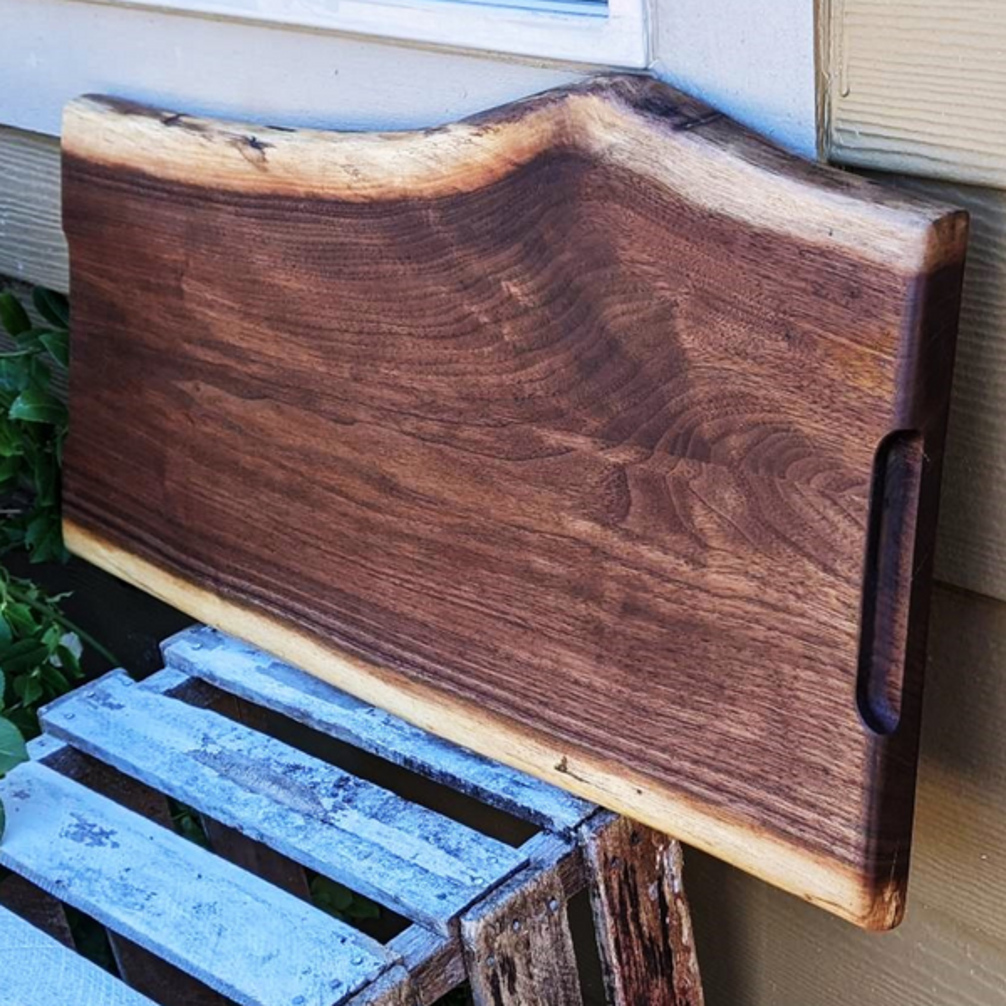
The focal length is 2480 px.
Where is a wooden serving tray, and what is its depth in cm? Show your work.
Location: (540, 446)
Endpoints: (64, 205), (923, 634)
Apparent span = √((923 - 64)² + (634 - 205)²) = 960 px
Real span ≈ 53.0 cm
Distance = focal length × real span / apparent span = 2480 × 53.0 / 960 = 136.9 cm
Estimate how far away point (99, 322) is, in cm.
167.2
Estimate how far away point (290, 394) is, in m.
1.527
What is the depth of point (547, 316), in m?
1.350
